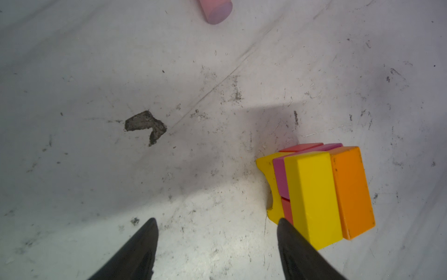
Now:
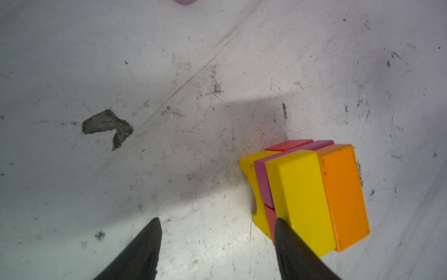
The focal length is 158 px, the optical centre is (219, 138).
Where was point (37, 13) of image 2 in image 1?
[94, 28]
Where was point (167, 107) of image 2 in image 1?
[196, 110]
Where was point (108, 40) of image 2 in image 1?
[149, 52]
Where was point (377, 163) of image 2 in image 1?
[380, 169]
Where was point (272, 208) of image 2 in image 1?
[288, 200]
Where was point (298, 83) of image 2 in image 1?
[307, 93]
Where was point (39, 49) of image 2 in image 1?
[94, 58]
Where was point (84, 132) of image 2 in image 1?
[126, 129]
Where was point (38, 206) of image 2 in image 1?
[85, 192]
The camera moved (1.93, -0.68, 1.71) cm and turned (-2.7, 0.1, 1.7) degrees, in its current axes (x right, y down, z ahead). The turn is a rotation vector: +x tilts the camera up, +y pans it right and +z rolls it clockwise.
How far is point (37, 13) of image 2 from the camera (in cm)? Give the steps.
Same point in image 1: (94, 28)
Lens distortion: small, but non-square pixels can throw off triangulation
Estimated depth ≈ 10.7 cm
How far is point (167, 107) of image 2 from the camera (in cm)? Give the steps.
Same point in image 1: (196, 110)
Lens distortion: small
Without the rotation = (196, 110) rotated by (2.7, -0.1, -1.7) degrees = (195, 103)
Disparity in x = 195 − 167 = 28 px
Pixels from centre = 195 − 219 = -24 px
Depth = (focal length × move right − pixels from centre × move ahead) / disparity = (158 × 1.93 − (-24) × 1.71) / 28 = (304.94 − (-41.04)) / 28 = 345.98 / 28 = 12.4 cm
